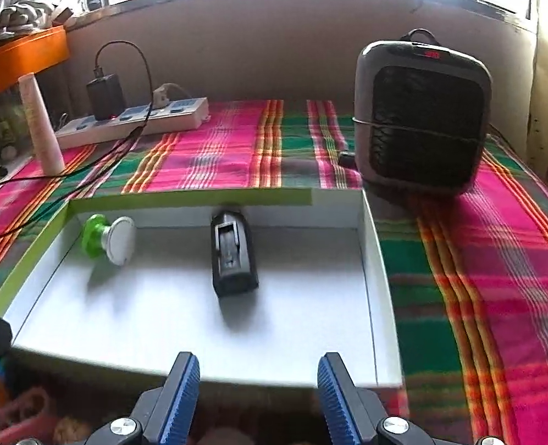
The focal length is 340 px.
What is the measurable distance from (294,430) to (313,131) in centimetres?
35.4

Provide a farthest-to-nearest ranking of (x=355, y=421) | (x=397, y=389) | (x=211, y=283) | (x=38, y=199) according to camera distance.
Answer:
1. (x=38, y=199)
2. (x=211, y=283)
3. (x=397, y=389)
4. (x=355, y=421)

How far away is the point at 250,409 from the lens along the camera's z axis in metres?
0.135

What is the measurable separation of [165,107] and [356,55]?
1.098ft

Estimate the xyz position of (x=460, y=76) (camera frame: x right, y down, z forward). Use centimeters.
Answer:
(14.6, -12.1, 22.1)

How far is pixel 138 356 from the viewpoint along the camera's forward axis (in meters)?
0.170

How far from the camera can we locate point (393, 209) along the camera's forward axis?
274mm

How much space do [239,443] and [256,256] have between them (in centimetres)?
13.1

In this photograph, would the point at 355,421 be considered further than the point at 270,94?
No

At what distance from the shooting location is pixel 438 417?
0.135 metres

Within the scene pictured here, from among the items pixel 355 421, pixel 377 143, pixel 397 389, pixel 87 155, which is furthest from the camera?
pixel 87 155

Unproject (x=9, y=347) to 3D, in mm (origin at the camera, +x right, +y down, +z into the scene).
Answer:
(-133, 57, 123)

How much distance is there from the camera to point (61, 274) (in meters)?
0.227

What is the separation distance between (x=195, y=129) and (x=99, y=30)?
363mm

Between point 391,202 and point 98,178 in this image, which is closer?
point 391,202

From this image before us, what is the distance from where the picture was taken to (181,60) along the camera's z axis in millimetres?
566

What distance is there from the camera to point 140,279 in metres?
0.219

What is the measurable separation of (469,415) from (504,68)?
0.646 m

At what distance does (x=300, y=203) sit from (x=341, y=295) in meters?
0.074

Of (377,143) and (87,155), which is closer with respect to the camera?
(377,143)

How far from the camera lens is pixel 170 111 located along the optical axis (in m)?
0.438

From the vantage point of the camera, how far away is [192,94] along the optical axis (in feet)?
1.967

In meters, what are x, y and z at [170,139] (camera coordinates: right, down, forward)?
(-0.134, -0.113, 0.423)
